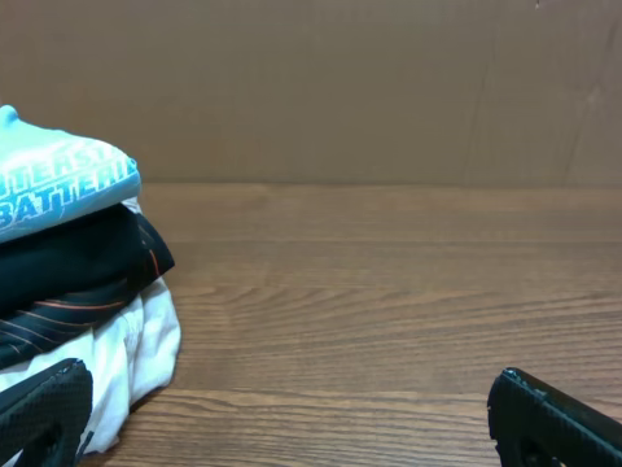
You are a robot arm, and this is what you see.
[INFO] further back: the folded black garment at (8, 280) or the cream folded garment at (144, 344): The cream folded garment
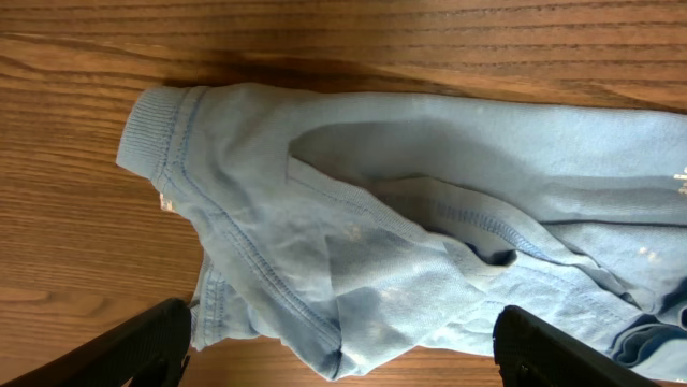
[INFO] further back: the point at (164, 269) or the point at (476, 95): The point at (164, 269)
